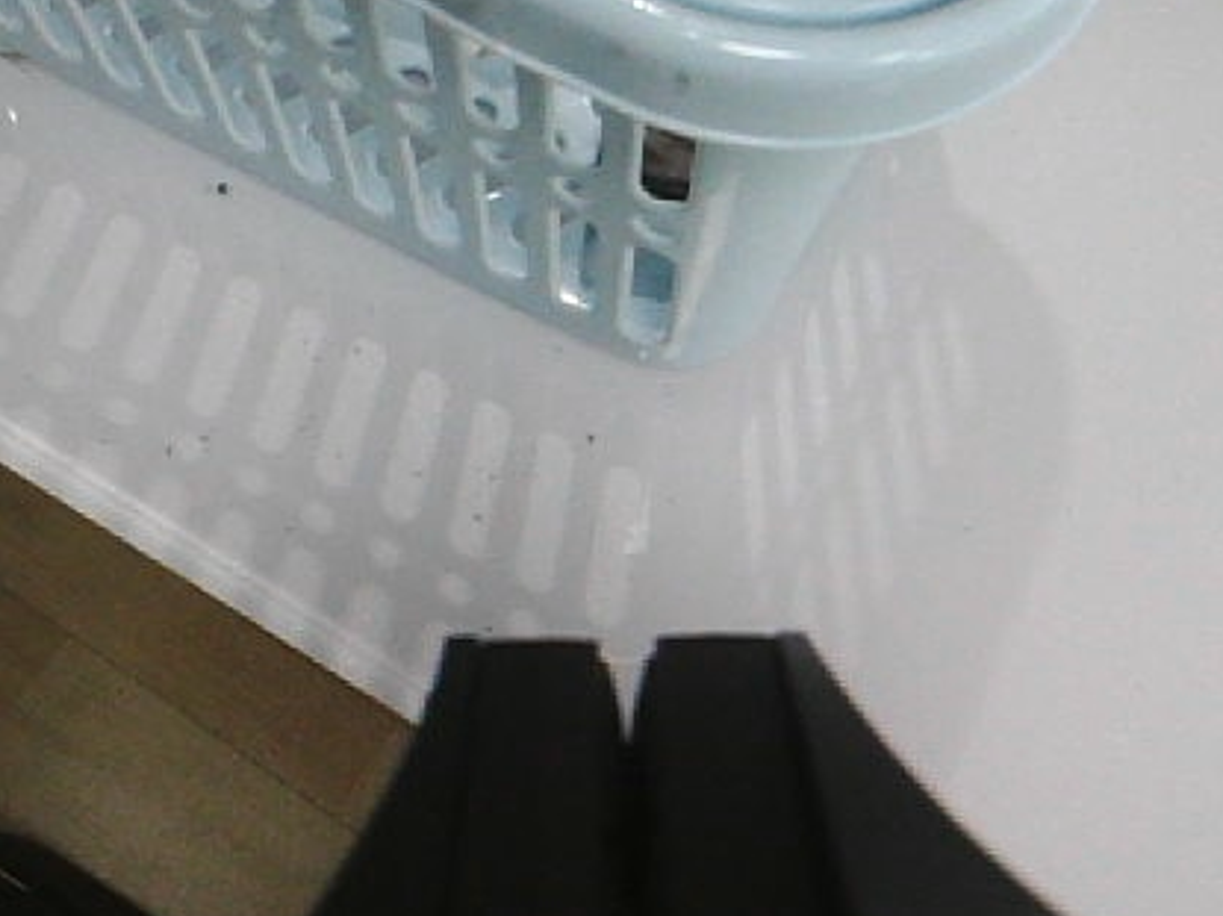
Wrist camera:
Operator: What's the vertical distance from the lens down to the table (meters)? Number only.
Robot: 0.356
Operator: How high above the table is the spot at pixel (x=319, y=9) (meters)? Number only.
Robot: 0.108
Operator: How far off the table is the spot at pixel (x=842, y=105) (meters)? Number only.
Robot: 0.179
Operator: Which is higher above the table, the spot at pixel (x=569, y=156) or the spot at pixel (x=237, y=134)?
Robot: spot at pixel (x=569, y=156)
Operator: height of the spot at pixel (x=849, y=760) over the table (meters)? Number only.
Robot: 0.263
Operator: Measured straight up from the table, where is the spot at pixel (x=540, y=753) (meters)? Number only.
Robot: 0.257
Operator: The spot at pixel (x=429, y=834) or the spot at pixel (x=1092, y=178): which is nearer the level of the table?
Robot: spot at pixel (x=1092, y=178)
